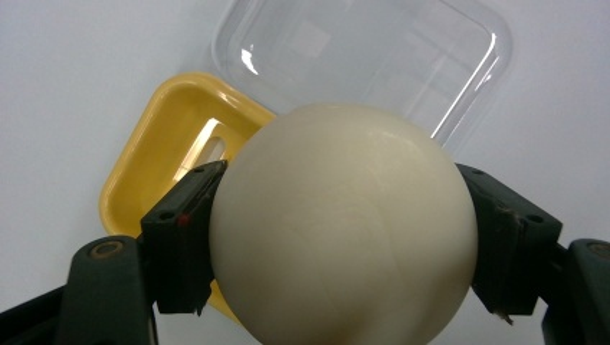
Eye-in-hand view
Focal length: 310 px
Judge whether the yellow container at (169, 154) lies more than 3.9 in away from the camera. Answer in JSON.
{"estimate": true}
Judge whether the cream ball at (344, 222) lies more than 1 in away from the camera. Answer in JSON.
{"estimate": true}
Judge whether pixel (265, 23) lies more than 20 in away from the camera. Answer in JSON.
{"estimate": false}
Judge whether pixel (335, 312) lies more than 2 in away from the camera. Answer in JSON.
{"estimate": true}
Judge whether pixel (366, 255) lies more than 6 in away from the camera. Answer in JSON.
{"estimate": false}
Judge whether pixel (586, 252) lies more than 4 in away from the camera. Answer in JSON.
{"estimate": false}
